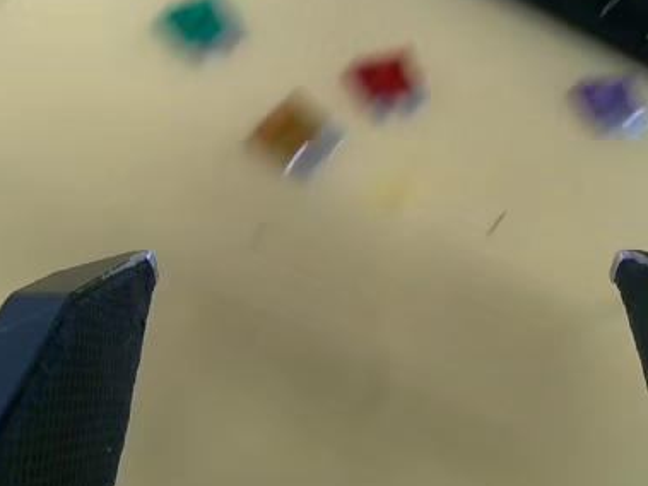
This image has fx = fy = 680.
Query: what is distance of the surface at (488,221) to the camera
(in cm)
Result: Maybe 17.0 cm.
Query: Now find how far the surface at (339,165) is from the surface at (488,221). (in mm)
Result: Close to 40 mm.
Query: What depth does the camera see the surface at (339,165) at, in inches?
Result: It's 6.9 in away.
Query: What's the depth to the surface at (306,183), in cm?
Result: Its depth is about 17.0 cm.
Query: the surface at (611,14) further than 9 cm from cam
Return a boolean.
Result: true
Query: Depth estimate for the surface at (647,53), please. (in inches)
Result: Approximately 7.9 in.
